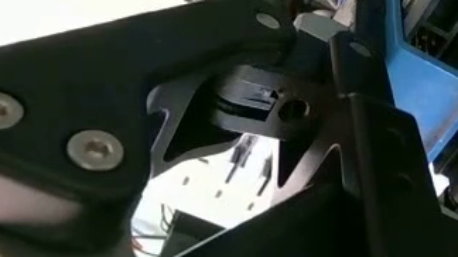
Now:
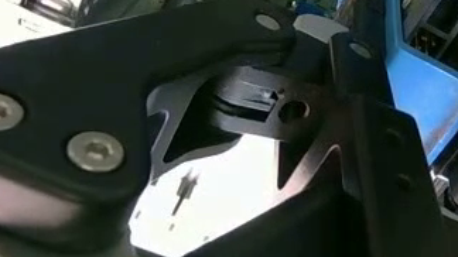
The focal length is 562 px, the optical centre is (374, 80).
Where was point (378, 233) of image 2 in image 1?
on the gripper
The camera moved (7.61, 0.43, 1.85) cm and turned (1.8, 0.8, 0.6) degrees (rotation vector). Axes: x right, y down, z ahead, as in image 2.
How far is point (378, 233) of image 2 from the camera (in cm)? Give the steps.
Same point in image 1: it moves with the camera, so can't triangulate
Estimated depth ~ 7.1 cm
